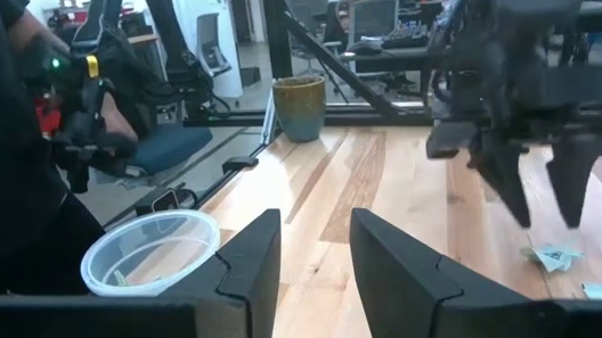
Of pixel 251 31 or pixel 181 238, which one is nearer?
pixel 181 238

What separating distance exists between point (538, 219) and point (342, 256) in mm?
221

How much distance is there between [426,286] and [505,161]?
327 millimetres

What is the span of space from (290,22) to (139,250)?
56.6cm

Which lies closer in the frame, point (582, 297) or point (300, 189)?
point (582, 297)

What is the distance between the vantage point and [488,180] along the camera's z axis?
372 mm

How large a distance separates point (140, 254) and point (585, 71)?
0.400 meters

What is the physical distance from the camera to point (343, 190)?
52.2 centimetres

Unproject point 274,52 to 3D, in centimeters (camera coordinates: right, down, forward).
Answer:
(-5.7, -24.2, 76.3)

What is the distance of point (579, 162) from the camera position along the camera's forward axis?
0.344 meters

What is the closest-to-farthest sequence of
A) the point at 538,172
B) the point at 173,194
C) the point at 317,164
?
the point at 173,194
the point at 538,172
the point at 317,164

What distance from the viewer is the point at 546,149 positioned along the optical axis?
57.7cm

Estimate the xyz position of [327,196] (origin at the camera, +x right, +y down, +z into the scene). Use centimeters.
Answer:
(3.6, 3.7, 51.2)

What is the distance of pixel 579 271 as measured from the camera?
34.2 centimetres

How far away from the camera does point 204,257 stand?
0.276 m

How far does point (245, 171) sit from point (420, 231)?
1.015 ft

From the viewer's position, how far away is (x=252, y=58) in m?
4.618

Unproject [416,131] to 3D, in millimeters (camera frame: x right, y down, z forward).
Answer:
(217, -72, 711)

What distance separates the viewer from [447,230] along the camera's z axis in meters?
0.416

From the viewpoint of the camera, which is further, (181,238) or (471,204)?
(471,204)

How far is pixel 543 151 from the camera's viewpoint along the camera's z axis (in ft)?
1.886

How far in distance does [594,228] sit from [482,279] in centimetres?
42.8

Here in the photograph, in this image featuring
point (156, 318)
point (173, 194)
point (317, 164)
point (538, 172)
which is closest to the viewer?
point (156, 318)
